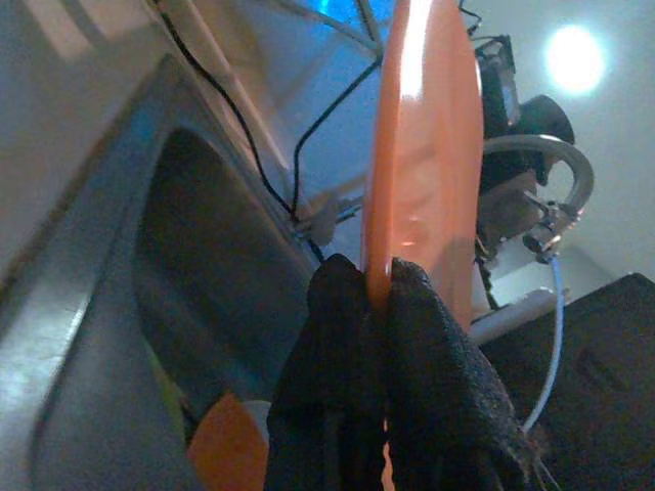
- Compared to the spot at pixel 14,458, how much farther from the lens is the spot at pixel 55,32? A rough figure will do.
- Looks like 11 cm.
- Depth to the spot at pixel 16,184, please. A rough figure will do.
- The camera is 13 cm from the spot at pixel 16,184.
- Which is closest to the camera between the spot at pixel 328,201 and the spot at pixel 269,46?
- It's the spot at pixel 269,46.
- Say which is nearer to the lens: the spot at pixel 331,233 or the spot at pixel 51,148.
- The spot at pixel 51,148 sits closer.
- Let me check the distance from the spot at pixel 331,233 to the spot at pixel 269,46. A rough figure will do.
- I get 24 cm.
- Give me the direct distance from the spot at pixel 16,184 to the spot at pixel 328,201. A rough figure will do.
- I'd say 45 cm.
